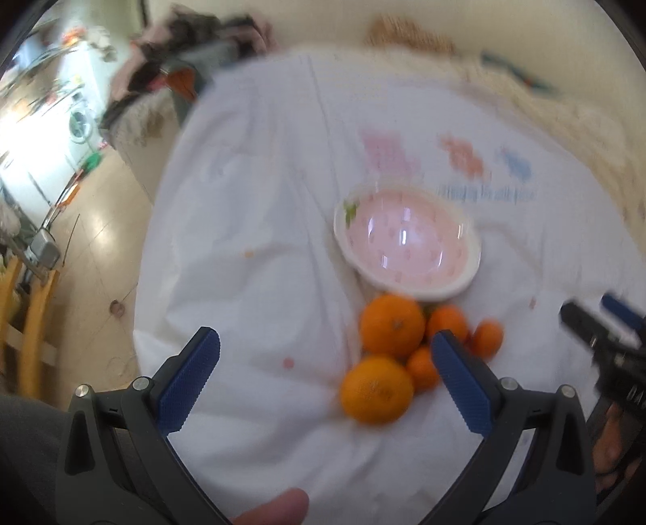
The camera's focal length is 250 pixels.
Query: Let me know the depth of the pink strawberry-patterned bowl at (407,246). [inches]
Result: It's about 12.4 in away.
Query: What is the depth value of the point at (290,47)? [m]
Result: I'd say 1.001 m.
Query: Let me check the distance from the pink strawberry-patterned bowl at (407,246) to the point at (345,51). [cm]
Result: I'd say 97.8 cm.
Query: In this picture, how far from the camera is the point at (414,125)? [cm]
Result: About 47.9 cm.
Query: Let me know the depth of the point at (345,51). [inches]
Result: Estimated at 30.7 in.
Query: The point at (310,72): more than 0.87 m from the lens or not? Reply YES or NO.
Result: NO
